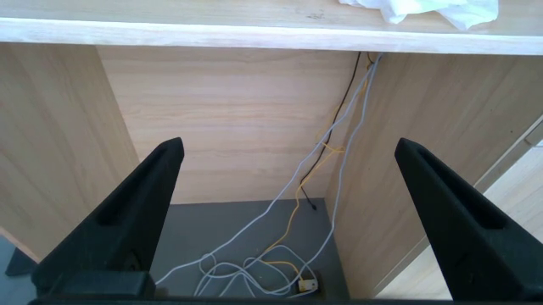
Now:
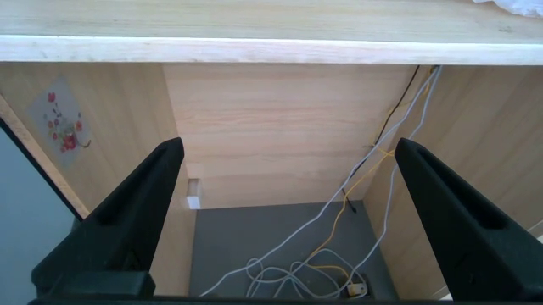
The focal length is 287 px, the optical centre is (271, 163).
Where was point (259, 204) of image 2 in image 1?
[219, 200]
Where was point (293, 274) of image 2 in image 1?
[246, 269]
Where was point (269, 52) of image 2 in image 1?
[25, 26]
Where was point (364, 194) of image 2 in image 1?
[325, 192]
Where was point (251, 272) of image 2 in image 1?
[203, 267]
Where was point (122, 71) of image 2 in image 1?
[28, 59]
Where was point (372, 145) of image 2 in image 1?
[325, 142]
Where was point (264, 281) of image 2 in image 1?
[215, 276]
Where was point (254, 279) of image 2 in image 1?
[205, 274]
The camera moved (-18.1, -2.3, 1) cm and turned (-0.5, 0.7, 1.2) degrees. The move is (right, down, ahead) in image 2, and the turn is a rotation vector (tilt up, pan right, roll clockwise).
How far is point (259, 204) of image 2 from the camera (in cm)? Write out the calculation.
In image 1: (219, 200)
Lens distortion: small
Corrected for the turn = (219, 200) rotated by (0.5, -0.7, -1.2) degrees = (216, 199)
Shift in x = 216 − 259 = -43 px
Pixels from centre = 216 − 271 = -55 px
Depth = (focal length × move right − pixels from centre × move ahead) ÷ shift = (287 × (-18.1) − (-55) × 1) ÷ (-43) = (-5194.7 − (-55)) ÷ (-43) = -5139.7 ÷ (-43) = 119.5 cm
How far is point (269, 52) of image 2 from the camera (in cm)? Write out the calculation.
In image 1: (25, 26)
Lens distortion: small
Corrected for the turn = (25, 26) rotated by (0.5, -0.7, -1.2) degrees = (15, 27)
Shift in x = 15 − 269 = -254 px
Pixels from centre = 15 − 271 = -256 px
Depth = (focal length × move right − pixels from centre × move ahead) ÷ shift = (287 × (-18.1) − (-256) × 1) ÷ (-254) = (-5194.7 − (-256)) ÷ (-254) = -4938.7 ÷ (-254) = 19.4 cm
